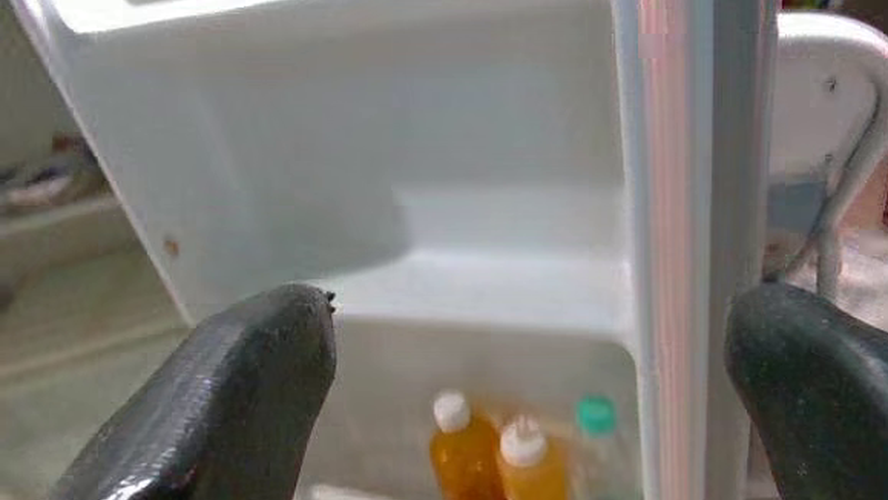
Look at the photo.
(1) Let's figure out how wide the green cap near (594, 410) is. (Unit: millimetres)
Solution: 30 millimetres
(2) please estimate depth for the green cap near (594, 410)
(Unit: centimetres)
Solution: 48.3 centimetres
